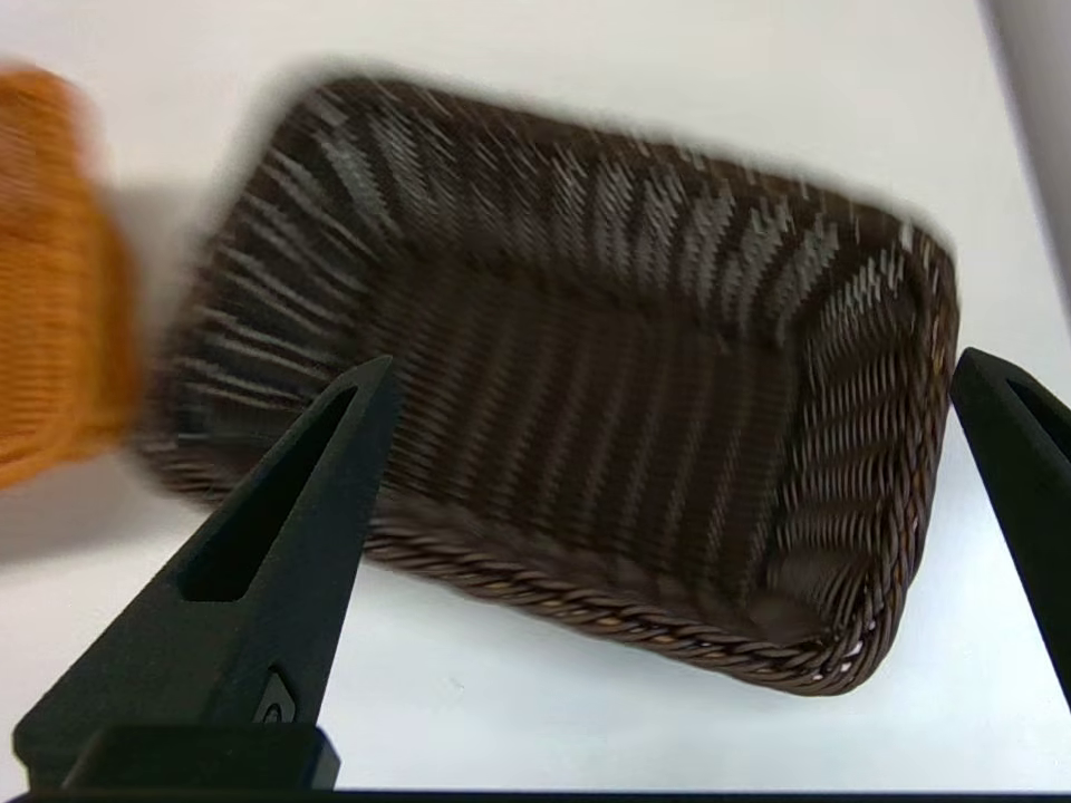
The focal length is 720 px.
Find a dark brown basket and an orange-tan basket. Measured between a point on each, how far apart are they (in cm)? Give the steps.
Dark brown basket: at (664, 321), depth ≈ 35.8 cm
Orange-tan basket: at (13, 341), depth ≈ 36.1 cm
Difference across the image ≈ 32.8 cm
Depth difference = 36.1 − 35.8 = 0.3 cm
Total distance = √(difference across the image² + depth difference²) = √(32.8² + 0.3²) = 32.8 cm
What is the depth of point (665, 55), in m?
0.40
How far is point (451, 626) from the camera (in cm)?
32.7
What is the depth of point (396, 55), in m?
0.40
